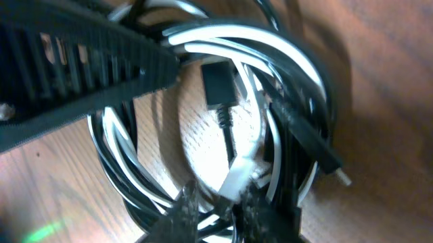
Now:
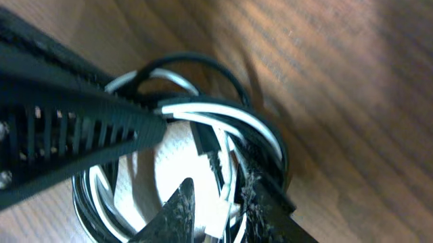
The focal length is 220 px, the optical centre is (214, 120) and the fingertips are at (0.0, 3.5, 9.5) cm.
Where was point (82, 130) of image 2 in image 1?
[81, 65]
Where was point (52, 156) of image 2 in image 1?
[53, 93]
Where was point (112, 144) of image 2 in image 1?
[116, 83]
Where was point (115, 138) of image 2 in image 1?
[118, 74]
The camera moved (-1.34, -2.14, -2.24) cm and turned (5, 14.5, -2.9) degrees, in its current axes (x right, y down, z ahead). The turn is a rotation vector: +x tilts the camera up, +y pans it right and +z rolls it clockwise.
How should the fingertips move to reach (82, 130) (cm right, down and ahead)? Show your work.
Same point in image 1: (81, 65)
Lens distortion: small
With the camera's turn undone = (81, 65) rotated by (-5, -14.5, 2.9) degrees = (-3, 66)
Parallax in x = -3 − 82 = -85 px
Pixels from centre = -3 − 214 = -217 px
Depth = (focal length × move right − pixels from centre × move ahead) ÷ parallax = (220 × (-1.34) − (-217) × (-2.24)) ÷ (-85) = (-294.8 − 486.08) ÷ (-85) = -780.88 ÷ (-85) = 9.2 cm
Right of the camera = (x − centre x) × depth ÷ focal length = (82 − 214) × 9.2 ÷ 220 = -5.5 cm
Down from the camera = (y − centre y) × depth ÷ focal length = (130 − 120) × 9.2 ÷ 220 = 0.4 cm
Offset = (right, down, depth) − fingertips = (-5.5, 0.4, 9.2) − (0.0, 3.5, 9.5) = (-5.5, -3.1, -0.3) cm
Would closing now pinch that exact spot? no
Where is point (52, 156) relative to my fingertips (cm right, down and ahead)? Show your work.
Same point in image 1: (53, 93)
Lens distortion: small
With the camera's turn undone = (53, 93) rotated by (-5, -14.5, 2.9) degrees = (-50, 96)
Parallax in x = -50 − 52 = -102 px
Pixels from centre = -50 − 214 = -264 px
Depth = (focal length × move right − pixels from centre × move ahead) ÷ parallax = (220 × (-1.34) − (-264) × (-2.24)) ÷ (-102) = (-294.8 − 591.36) ÷ (-102) = -886.16 ÷ (-102) = 8.7 cm
Right of the camera = (x − centre x) × depth ÷ focal length = (52 − 214) × 8.7 ÷ 220 = -6.4 cm
Down from the camera = (y − centre y) × depth ÷ focal length = (156 − 120) × 8.7 ÷ 220 = 1.4 cm
Offset = (right, down, depth) − fingertips = (-6.4, 1.4, 8.7) − (0.0, 3.5, 9.5) = (-6.4, -2.1, -0.8) cm
Would closing now pinch that exact spot? no
